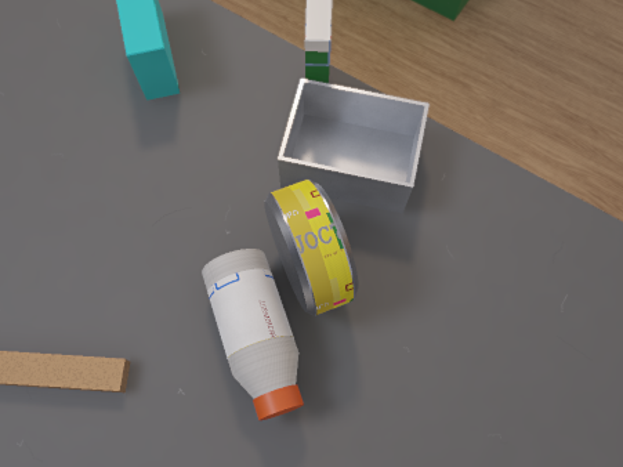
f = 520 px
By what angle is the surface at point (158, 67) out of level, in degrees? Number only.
90
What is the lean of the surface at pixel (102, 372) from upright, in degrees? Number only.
90
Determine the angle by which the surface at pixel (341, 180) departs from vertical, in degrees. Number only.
1
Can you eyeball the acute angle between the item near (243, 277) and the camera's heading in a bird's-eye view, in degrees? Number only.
20
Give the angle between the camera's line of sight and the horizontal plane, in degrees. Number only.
67
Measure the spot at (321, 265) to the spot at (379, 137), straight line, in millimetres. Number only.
162
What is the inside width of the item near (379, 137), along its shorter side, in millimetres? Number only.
65
